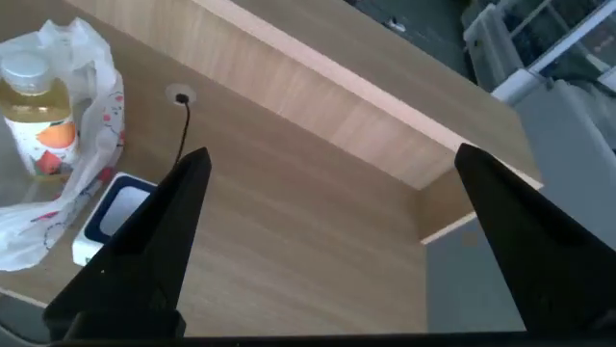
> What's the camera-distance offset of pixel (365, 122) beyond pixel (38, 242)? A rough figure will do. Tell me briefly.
Approximately 27 cm.
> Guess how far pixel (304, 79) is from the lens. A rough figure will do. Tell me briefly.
Somewhere near 59 cm.
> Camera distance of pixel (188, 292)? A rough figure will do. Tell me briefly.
Looks like 42 cm.
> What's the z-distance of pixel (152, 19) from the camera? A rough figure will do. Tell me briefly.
Estimated at 57 cm.
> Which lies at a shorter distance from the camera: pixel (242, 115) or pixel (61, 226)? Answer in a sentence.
I'd say pixel (61, 226).
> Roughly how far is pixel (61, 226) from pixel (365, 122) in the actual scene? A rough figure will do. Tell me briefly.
About 51 cm, straight-line.
